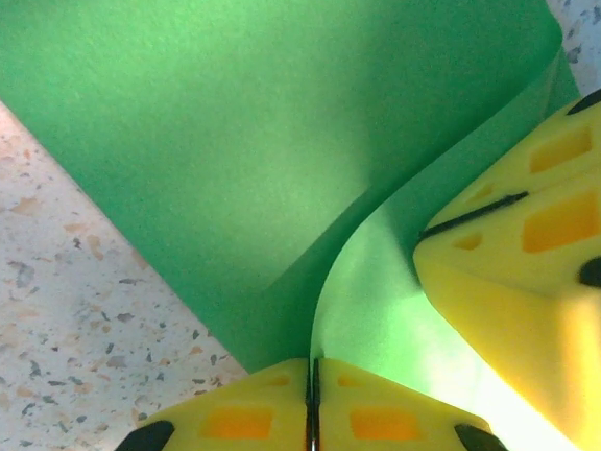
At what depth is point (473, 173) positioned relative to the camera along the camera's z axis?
0.09 m

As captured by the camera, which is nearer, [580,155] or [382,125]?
[580,155]

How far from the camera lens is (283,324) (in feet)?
0.29

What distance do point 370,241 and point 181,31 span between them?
0.05 meters

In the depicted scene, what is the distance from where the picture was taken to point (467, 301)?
0.07 m

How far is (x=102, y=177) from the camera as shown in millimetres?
74

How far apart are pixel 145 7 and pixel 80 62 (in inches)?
0.57

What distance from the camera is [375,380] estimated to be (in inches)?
3.01

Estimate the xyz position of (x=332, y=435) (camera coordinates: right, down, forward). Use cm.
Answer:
(0.5, 3.1, 6.0)

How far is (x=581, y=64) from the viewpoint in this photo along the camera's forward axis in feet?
0.30

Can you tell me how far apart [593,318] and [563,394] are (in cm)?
1.7

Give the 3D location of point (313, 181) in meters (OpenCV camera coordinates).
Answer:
(0.003, -0.009, 0.083)

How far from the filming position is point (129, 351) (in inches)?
3.26

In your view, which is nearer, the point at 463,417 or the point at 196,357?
the point at 463,417

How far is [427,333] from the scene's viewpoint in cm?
9.2

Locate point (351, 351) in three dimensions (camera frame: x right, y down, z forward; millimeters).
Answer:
(11, 28, 89)

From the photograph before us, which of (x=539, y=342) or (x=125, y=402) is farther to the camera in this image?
(x=125, y=402)

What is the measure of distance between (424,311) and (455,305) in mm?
19

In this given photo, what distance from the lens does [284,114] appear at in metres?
0.08

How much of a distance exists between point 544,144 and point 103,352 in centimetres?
9.4

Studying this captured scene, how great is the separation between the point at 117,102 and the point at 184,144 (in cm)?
1.3
